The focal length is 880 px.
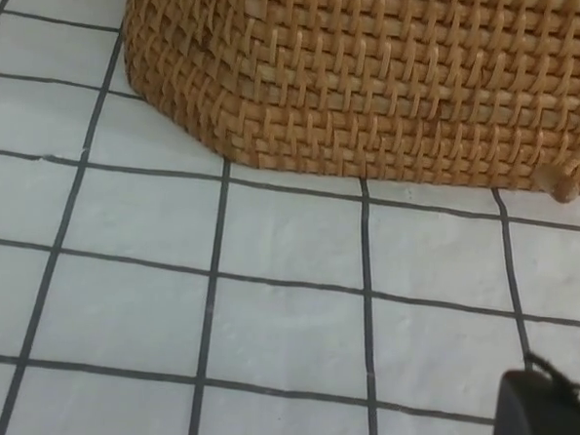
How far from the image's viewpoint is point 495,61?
27.7cm

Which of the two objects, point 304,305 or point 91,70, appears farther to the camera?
point 91,70

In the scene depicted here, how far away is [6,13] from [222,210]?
0.131 metres

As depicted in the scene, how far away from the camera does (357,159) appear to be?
0.988 ft

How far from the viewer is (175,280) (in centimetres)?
26.3

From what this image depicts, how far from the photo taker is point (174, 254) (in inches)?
10.63

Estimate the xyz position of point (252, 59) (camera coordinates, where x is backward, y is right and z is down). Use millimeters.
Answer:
(-273, -12, -49)

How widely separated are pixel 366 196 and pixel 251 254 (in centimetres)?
5.1

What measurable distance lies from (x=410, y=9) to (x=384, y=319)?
93mm

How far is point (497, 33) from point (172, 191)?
0.114 meters

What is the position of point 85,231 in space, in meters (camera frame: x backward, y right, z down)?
(-0.270, -0.063, 0.004)

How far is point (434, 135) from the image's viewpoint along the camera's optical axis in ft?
0.970

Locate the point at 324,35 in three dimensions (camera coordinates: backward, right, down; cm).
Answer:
(-26.7, 1.0, -5.5)

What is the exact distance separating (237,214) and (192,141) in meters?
0.037

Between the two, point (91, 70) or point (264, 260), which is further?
point (91, 70)

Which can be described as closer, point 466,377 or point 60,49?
point 466,377

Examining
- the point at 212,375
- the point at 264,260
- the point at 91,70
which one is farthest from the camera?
the point at 91,70

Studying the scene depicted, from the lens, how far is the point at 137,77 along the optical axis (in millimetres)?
318

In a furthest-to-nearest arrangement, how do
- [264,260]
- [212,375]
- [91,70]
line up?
[91,70] → [264,260] → [212,375]

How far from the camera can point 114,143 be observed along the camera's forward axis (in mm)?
301

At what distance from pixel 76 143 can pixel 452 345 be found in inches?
5.53

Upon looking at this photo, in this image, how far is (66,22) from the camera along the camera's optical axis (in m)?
0.345

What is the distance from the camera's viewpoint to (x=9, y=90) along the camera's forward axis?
0.311 metres
